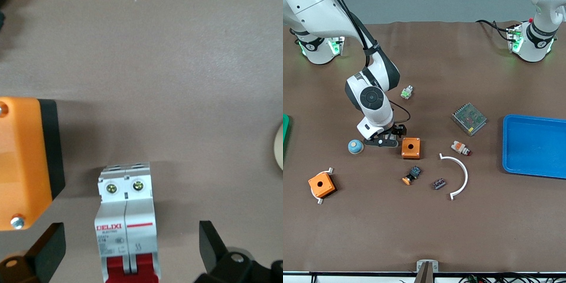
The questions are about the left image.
Does the orange box seen at [1, 166] lie left or right of the jaws?
Left.
How big is the gap between the gripper tips and the breaker seen at [128, 228] (millimeters)? No need to be exact.
About 33 millimeters.
What distance is the orange box seen at [1, 166] from the camera at (millimeters)? No need to be exact.
About 125 millimeters.
Tell me the up/down offset of the orange box seen at [1, 166] relative to the end effector's line of sight in the wrist image. Give it in millimeters. No need to be exact.
Up by 51 millimeters.
